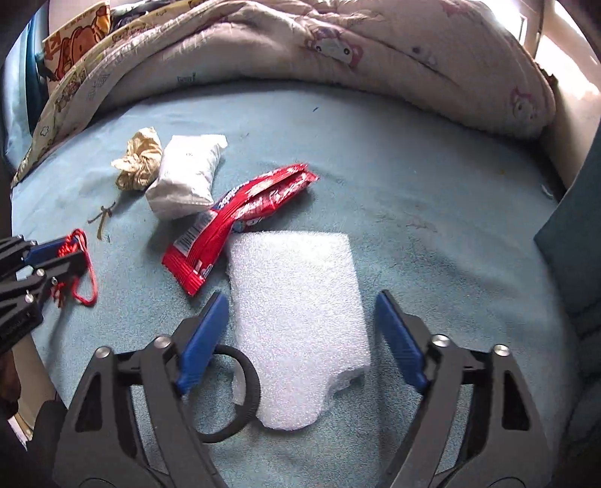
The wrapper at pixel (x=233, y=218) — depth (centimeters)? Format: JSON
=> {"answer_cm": 13.0}
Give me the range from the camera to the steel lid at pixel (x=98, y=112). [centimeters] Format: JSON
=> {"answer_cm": null}
